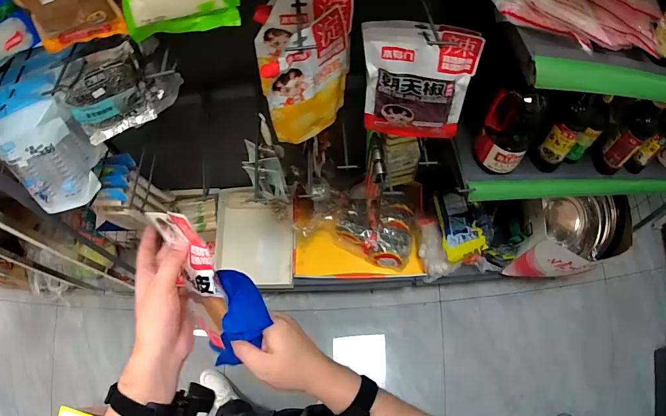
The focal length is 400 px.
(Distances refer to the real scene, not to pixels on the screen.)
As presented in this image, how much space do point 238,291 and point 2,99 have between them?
1.785 feet

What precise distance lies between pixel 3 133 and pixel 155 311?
0.48m

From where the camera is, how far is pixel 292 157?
1.00m

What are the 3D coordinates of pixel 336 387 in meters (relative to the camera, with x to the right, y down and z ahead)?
(0.009, 0.178, 0.376)

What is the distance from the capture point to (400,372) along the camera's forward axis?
4.282 feet

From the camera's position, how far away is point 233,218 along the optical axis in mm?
1316

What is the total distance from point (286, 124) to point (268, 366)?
1.284ft

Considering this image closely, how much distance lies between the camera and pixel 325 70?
59.3 centimetres

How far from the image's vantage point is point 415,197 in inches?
50.65

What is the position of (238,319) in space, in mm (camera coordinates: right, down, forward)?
(-87, 106, 364)

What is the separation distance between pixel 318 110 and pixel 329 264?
27.12 inches

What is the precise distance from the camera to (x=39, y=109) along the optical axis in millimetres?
523

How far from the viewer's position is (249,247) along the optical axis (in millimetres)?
1276

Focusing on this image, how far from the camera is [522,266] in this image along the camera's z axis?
1.14 meters

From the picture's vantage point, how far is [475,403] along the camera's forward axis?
1.22 meters

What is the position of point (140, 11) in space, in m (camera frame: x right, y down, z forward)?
(-0.216, -0.233, 0.391)
